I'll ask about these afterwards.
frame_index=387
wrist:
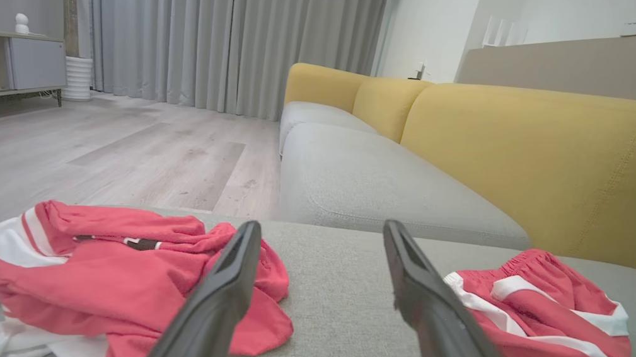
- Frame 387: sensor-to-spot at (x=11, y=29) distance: 222 cm
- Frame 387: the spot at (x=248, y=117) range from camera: 351 cm
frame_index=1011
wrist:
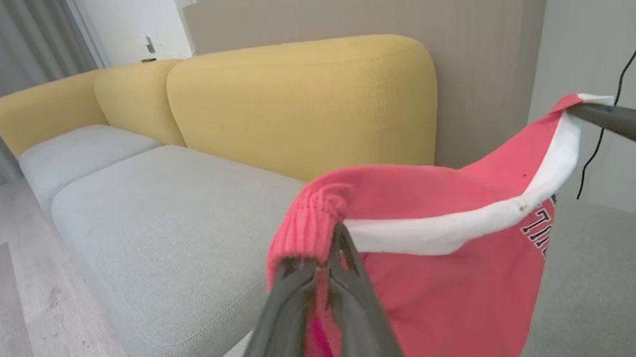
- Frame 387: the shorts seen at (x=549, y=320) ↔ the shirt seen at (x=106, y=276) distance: 32 cm
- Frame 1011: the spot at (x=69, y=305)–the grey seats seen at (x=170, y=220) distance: 73 cm
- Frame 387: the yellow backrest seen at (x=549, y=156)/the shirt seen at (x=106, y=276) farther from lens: the yellow backrest
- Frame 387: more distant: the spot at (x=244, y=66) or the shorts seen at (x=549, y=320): the spot at (x=244, y=66)
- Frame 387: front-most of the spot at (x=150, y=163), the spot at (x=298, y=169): the spot at (x=298, y=169)
